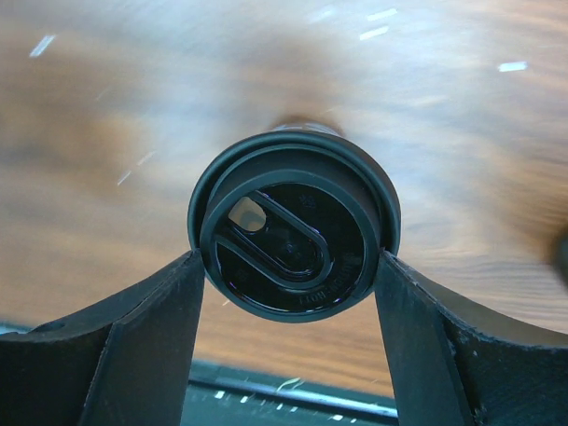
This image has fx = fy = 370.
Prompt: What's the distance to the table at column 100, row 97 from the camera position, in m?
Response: 0.229

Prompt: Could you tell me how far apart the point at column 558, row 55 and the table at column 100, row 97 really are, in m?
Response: 0.274

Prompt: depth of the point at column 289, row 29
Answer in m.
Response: 0.207

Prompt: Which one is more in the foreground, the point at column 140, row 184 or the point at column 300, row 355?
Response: point at column 140, row 184

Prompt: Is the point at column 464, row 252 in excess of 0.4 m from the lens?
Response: no

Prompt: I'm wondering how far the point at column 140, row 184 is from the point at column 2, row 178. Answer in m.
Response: 0.097

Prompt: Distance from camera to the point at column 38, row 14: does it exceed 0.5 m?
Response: no

